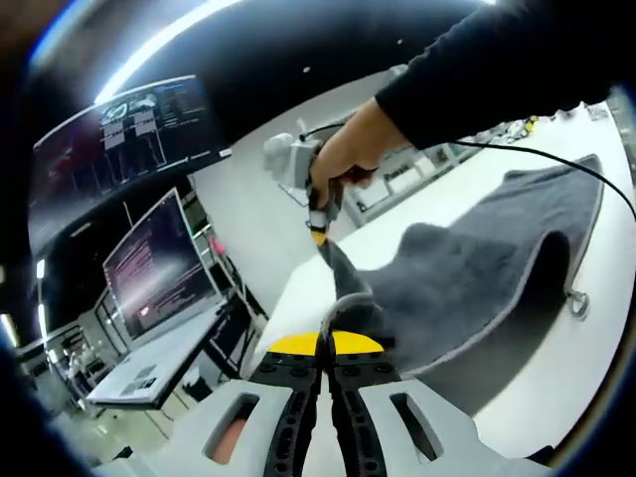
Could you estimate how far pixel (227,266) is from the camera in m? 2.46
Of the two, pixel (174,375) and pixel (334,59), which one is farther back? pixel (334,59)
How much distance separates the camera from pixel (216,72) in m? 1.52
